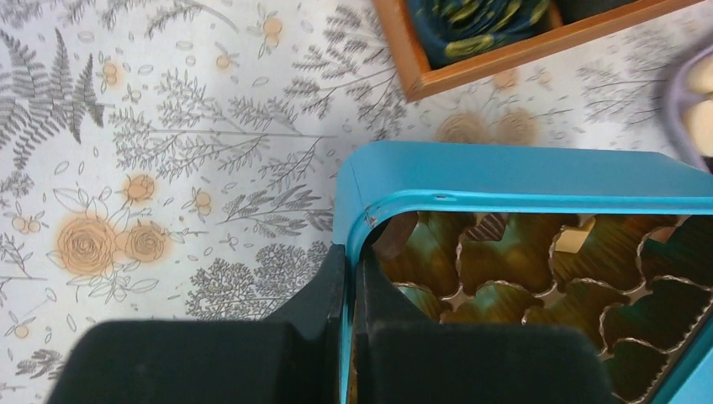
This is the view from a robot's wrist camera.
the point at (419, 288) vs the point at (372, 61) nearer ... the point at (419, 288)
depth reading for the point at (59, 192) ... 0.250 m
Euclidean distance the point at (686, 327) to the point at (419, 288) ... 0.117 m
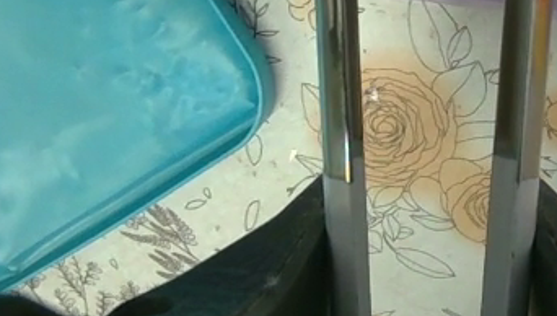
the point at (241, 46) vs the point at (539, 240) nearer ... the point at (539, 240)
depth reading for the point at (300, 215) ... 0.112 m
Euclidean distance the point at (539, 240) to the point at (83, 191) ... 0.185 m
